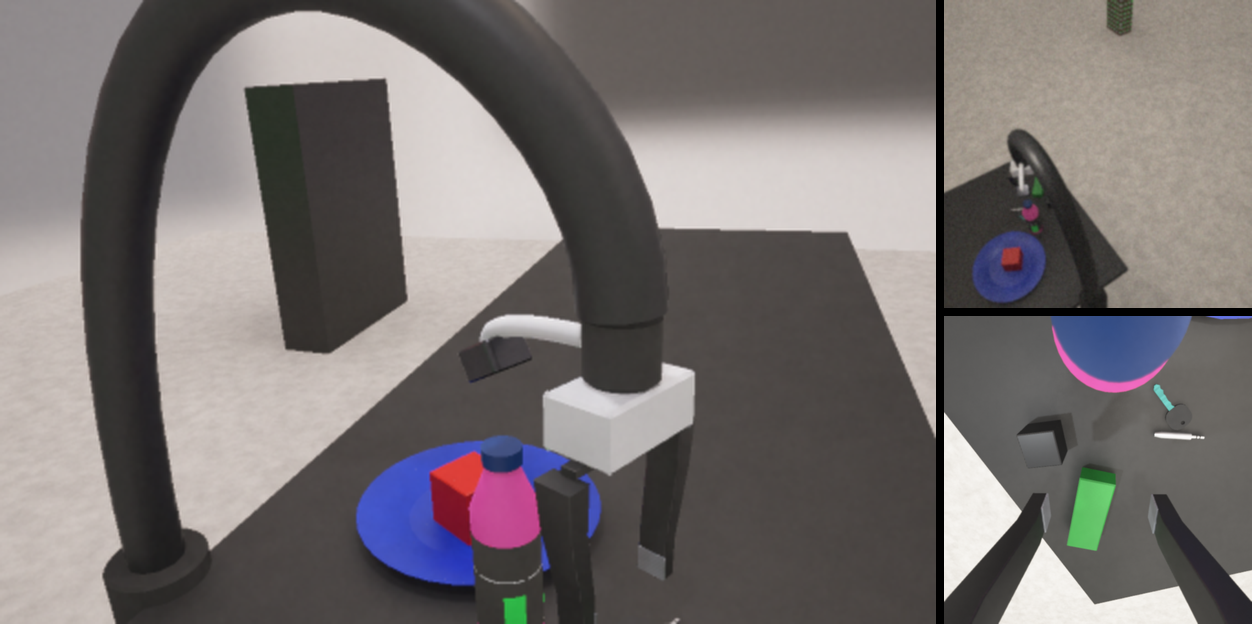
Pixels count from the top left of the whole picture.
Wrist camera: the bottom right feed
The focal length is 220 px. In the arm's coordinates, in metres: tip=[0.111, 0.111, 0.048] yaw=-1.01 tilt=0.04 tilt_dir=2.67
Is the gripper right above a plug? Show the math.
Plug: pixel (1176, 435)
Where the gripper would land: (1103, 449)
Offset right in the picture ~ 0.074 m
Offset up in the picture ~ 0.020 m
Picture right, in the arm's axes = (cos(yaw), sin(yaw)) = (cos(-1.01), sin(-1.01)) = (0.532, -0.847)
Picture up, in the arm's axes = (-sin(yaw), cos(yaw)) = (0.847, 0.532)
Move = offset right * picture right + offset up * picture up = 0.074 * (0.532, -0.847) + 0.020 * (0.847, 0.532) = (0.056, -0.052) m
Goal = tip + move = (0.111, 0.111) + (0.056, -0.052) = (0.167, 0.059) m
Distance to move = sqrt(0.056**2 + (-0.052)**2) = 0.076 m
Lined up (within 0.02 m)? 0.076 >= 0.02, so no
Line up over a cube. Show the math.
Cube: pixel (1043, 444)
Where the gripper would land: (1103, 449)
Offset right in the picture ~ -0.054 m
Offset up in the picture ~ 0.019 m
Picture right, in the arm's axes = (cos(yaw), sin(yaw)) = (cos(-1.01), sin(-1.01)) = (0.532, -0.847)
Picture up, in the arm's axes = (-sin(yaw), cos(yaw)) = (0.847, 0.532)
Move = offset right * picture right + offset up * picture up = -0.054 * (0.532, -0.847) + 0.019 * (0.847, 0.532) = (-0.013, 0.056) m
Goal = tip + move = (0.111, 0.111) + (-0.013, 0.056) = (0.098, 0.167) m
Distance to move = sqrt((-0.013)**2 + 0.056**2) = 0.057 m
Lined up before the move (within 0.02 m)? 0.057 >= 0.02, so no
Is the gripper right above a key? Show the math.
Key: pixel (1174, 411)
Where the gripper would land: (1103, 449)
Offset right in the picture ~ 0.069 m
Offset up in the picture ~ 0.043 m
Picture right, in the arm's axes = (cos(yaw), sin(yaw)) = (cos(-1.01), sin(-1.01)) = (0.532, -0.847)
Picture up, in the arm's axes = (-sin(yaw), cos(yaw)) = (0.847, 0.532)
Move = offset right * picture right + offset up * picture up = 0.069 * (0.532, -0.847) + 0.043 * (0.847, 0.532) = (0.073, -0.036) m
Goal = tip + move = (0.111, 0.111) + (0.073, -0.036) = (0.184, 0.075) m
Distance to move = sqrt(0.073**2 + (-0.036)**2) = 0.081 m
Lined up (within 0.02 m)? 0.081 >= 0.02, so no
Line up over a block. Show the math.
Block: pixel (1091, 508)
Where the gripper would land: (1103, 449)
Offset right in the picture ~ -0.011 m
Offset up in the picture ~ -0.061 m
Picture right, in the arm's axes = (cos(yaw), sin(yaw)) = (cos(-1.01), sin(-1.01)) = (0.532, -0.847)
Picture up, in the arm's axes = (-sin(yaw), cos(yaw)) = (0.847, 0.532)
Move = offset right * picture right + offset up * picture up = -0.011 * (0.532, -0.847) + (-0.061) * (0.847, 0.532) = (-0.058, -0.023) m
Goal = tip + move = (0.111, 0.111) + (-0.058, -0.023) = (0.053, 0.088) m
Distance to move = sqrt((-0.058)**2 + (-0.023)**2) = 0.062 m
Lined up before the move (within 0.02 m)? 0.062 >= 0.02, so no
